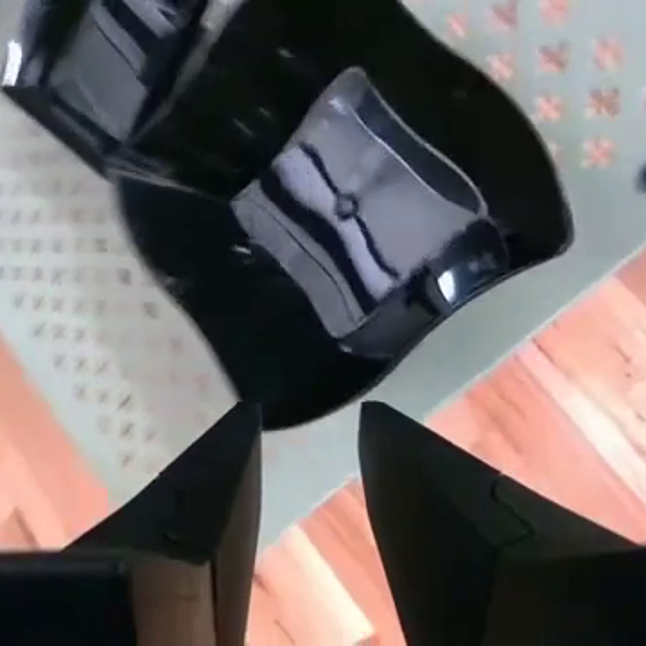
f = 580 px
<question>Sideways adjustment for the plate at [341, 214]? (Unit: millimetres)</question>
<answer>Right by 11 mm</answer>
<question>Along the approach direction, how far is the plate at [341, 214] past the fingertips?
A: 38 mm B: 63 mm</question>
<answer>B</answer>
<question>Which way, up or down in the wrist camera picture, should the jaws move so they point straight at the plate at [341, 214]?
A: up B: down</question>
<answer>A</answer>
